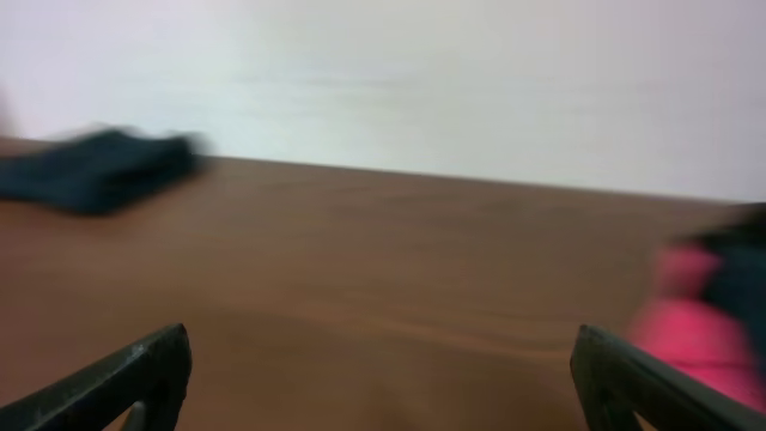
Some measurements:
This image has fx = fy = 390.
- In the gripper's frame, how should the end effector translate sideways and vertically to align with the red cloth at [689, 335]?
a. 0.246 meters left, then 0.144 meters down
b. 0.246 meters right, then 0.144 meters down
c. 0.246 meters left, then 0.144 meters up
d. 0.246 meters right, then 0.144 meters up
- b
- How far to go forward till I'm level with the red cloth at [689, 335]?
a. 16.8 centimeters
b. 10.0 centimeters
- a
